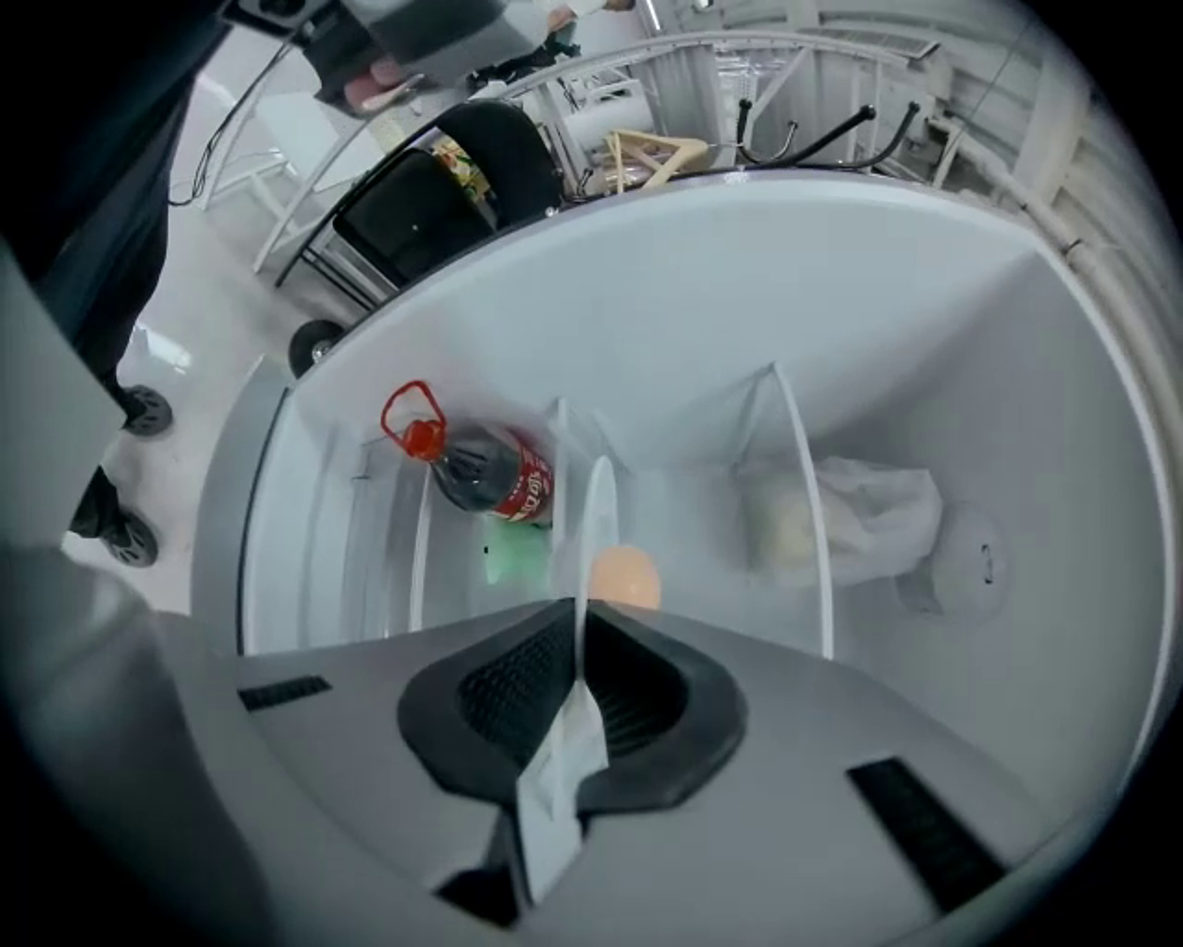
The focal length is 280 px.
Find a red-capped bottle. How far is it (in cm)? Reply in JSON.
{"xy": [487, 468], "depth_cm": 28.3}
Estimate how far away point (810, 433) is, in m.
0.329
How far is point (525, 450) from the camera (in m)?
0.325
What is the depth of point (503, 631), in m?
0.078
